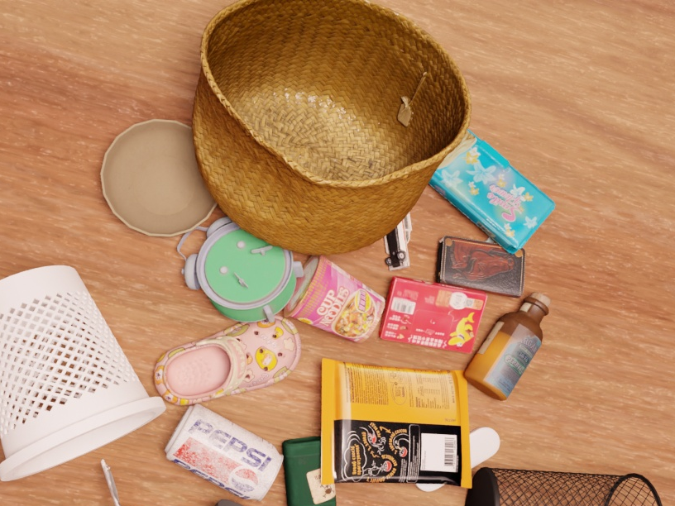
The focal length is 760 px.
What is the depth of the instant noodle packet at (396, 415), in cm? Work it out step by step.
Endpoints: (320, 423), (468, 423)
Actual size ≈ 19.6 cm
Apparent size = 468 - 320 = 148 px
Depth = focal length × actual size / apparent size = 760 × 19.6 / 148 = 100.6 cm
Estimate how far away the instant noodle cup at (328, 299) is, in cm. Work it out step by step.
Endpoints: (299, 283), (380, 321)
Actual size ≈ 11.7 cm
Apparent size = √((380 - 299)² + (321 - 283)²) = 89 px
Depth = focal length × actual size / apparent size = 760 × 11.7 / 89 = 99.9 cm
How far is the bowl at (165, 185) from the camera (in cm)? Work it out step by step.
Endpoints: (159, 119), (159, 237)
Actual size ≈ 15.3 cm
Apparent size = 237 - 119 = 118 px
Depth = focal length × actual size / apparent size = 760 × 15.3 / 118 = 98.5 cm
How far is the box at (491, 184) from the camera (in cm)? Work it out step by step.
Endpoints: (447, 156), (535, 231)
Actual size ≈ 16.2 cm
Apparent size = √((535 - 447)² + (231 - 156)²) = 116 px
Depth = focal length × actual size / apparent size = 760 × 16.2 / 116 = 106.1 cm
